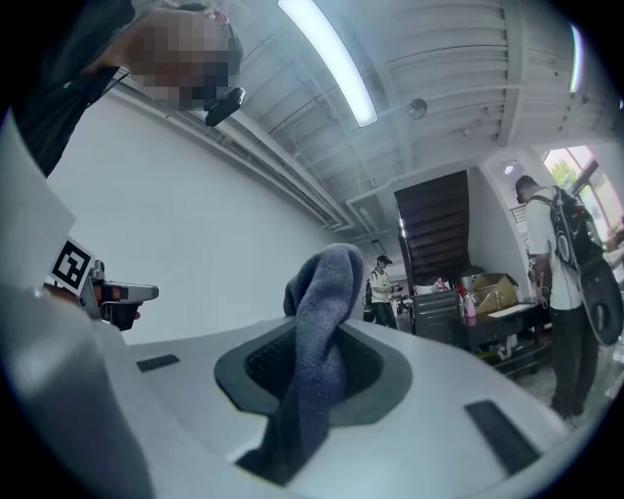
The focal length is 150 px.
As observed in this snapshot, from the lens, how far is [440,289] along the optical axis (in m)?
1.480

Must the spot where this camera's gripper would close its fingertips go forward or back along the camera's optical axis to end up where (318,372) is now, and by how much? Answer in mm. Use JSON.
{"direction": "back", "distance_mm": 32}

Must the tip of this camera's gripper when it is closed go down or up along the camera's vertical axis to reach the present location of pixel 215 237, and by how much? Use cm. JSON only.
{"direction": "up", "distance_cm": 12.1}

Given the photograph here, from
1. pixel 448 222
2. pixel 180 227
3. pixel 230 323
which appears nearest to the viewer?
pixel 180 227

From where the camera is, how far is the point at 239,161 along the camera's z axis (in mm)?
1278

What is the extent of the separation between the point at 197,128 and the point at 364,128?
1.709 metres

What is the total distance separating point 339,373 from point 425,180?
8.033 feet

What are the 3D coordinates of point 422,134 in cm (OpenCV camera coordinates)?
(128.4, -132.1, 126.5)

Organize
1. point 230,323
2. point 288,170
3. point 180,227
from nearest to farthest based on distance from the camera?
point 180,227, point 230,323, point 288,170

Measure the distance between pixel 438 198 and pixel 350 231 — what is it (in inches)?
71.95

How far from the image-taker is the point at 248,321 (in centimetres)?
109.8

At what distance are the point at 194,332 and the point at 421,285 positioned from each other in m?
2.801

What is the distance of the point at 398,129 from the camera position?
116.8 centimetres

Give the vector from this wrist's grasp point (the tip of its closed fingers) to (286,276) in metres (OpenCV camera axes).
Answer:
(-0.319, 0.295, 1.516)

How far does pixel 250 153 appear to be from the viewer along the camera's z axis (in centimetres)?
135.3

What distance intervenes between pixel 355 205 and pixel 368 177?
0.464m

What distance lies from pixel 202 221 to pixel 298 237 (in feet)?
4.000

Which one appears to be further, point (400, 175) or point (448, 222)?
point (448, 222)

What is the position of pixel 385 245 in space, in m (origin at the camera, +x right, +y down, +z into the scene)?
(1.902, -0.012, 3.734)

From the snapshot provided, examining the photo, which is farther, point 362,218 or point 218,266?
point 362,218

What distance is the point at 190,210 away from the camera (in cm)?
92.7

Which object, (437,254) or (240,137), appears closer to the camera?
(240,137)

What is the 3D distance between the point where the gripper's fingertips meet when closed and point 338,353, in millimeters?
37

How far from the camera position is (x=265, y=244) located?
4.912ft

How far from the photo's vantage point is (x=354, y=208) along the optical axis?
7.548 ft

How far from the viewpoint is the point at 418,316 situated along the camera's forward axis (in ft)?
4.346

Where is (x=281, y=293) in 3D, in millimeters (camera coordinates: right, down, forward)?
(-357, 513, 1494)
